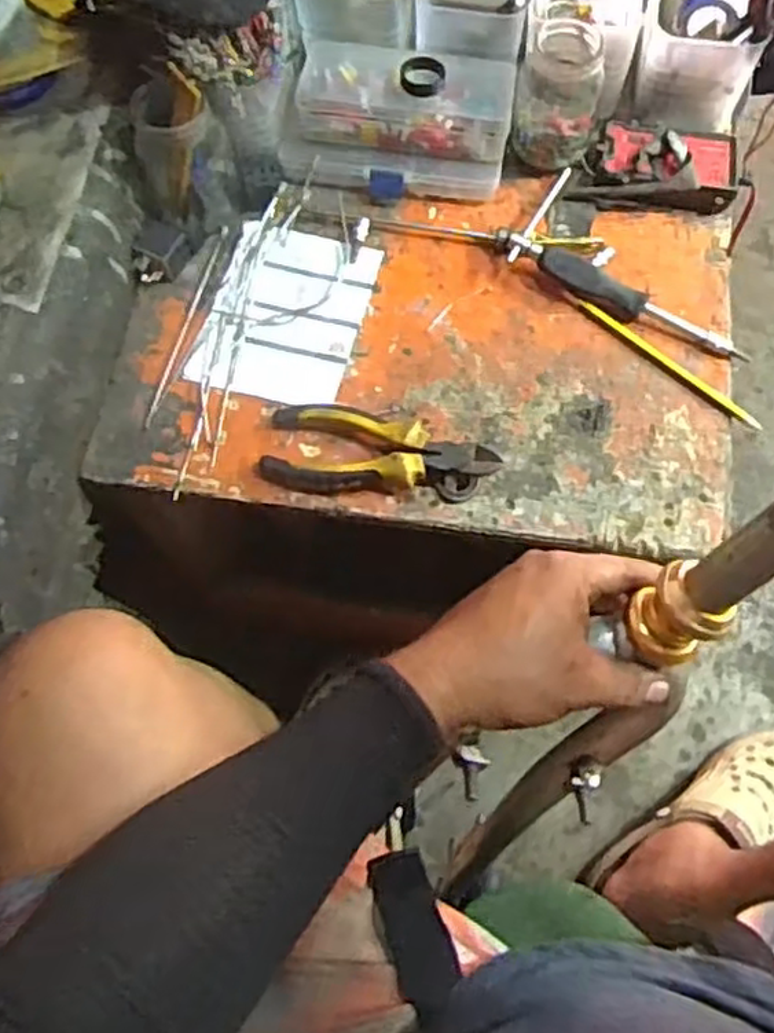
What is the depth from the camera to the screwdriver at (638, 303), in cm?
64.3
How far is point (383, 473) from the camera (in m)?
0.578
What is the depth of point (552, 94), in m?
0.638
